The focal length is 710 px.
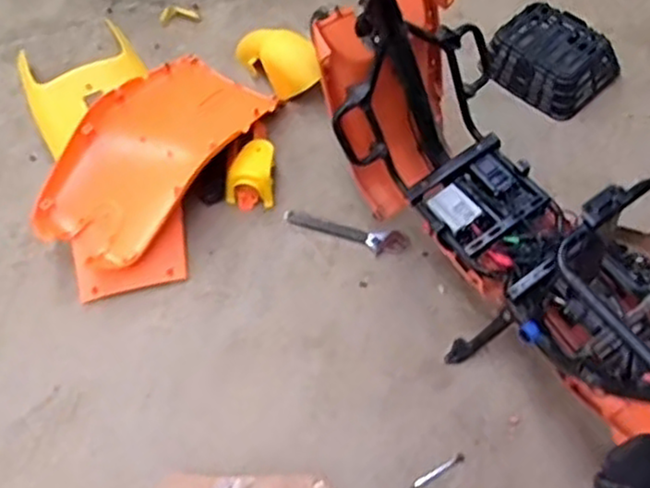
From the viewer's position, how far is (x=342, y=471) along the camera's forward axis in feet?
4.340

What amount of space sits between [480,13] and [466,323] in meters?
1.114

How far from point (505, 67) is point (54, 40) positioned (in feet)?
4.131

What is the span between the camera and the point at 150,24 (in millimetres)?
2143

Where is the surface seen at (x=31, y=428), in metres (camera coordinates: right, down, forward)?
(-0.574, 0.360, 1.465)

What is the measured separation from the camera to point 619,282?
4.098 ft

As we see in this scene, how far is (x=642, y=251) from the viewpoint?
60.20 inches

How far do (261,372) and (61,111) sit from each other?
0.815m

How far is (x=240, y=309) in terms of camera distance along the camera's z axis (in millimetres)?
1562

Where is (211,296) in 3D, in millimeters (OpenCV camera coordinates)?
(-247, 114, 1591)

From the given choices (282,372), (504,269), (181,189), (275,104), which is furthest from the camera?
(275,104)

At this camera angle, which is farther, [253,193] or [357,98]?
[253,193]

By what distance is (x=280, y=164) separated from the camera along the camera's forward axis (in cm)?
173.7

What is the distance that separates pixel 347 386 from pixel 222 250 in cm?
46.1

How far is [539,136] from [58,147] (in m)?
1.202

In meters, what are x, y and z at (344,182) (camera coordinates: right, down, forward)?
(0.049, -0.152, 1.738)

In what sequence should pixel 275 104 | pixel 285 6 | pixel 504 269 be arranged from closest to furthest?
pixel 504 269, pixel 275 104, pixel 285 6

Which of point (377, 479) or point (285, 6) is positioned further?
point (285, 6)

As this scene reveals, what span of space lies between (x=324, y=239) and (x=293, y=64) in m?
0.503

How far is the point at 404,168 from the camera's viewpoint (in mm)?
1452

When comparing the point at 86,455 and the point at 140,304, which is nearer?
the point at 86,455

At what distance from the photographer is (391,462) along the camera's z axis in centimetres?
132.7

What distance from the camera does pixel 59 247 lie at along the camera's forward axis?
1696 mm
